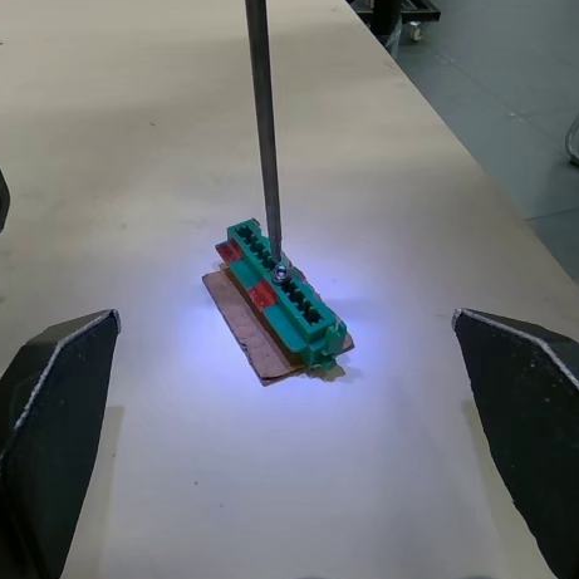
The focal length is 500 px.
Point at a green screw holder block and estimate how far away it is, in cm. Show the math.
Pixel: (307, 327)
Edge pixels: (262, 313), (303, 278)
Apparent size = √((303 - 262)² + (313 - 278)²) = 54 px
Actual size ≈ 1.4 cm
Depth = focal length · actual size / apparent size = 500 · 1.4 / 54 = 13.0 cm
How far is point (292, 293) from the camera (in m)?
0.13
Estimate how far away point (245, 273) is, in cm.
13.9
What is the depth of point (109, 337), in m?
0.10
